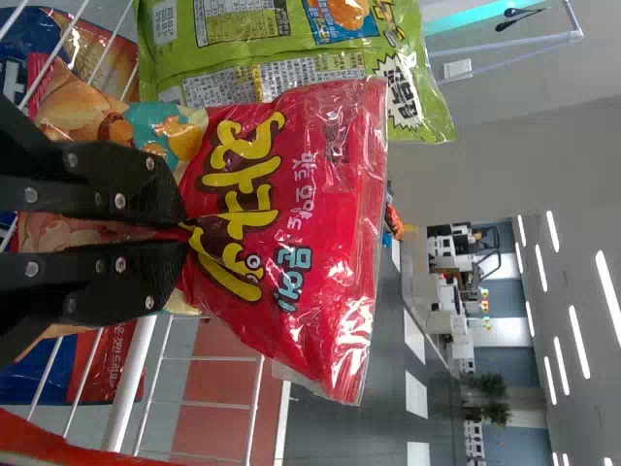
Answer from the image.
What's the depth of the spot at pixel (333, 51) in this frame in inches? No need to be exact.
10 in
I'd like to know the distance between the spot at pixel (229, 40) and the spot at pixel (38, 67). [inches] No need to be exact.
5 in
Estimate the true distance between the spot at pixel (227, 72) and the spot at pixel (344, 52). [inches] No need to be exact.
3 in
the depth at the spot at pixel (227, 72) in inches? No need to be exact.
10 in
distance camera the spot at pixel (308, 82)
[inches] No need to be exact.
10 in
